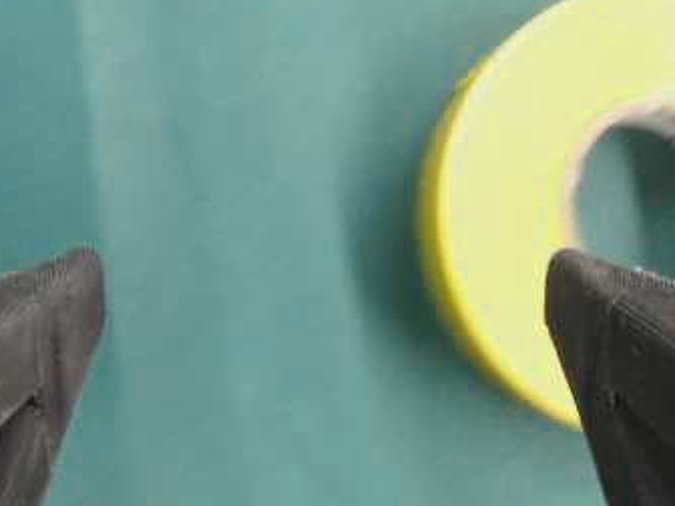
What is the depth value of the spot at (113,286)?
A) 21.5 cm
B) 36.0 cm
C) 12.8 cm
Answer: A
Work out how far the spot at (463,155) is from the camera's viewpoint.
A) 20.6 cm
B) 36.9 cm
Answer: A
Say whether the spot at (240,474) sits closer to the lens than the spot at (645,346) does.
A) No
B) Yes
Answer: A
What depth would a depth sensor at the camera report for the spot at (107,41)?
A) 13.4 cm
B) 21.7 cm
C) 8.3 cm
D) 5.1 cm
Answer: B
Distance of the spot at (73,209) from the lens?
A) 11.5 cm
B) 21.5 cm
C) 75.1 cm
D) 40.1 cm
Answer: B
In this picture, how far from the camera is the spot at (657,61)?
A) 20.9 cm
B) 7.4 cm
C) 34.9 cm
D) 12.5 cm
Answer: A
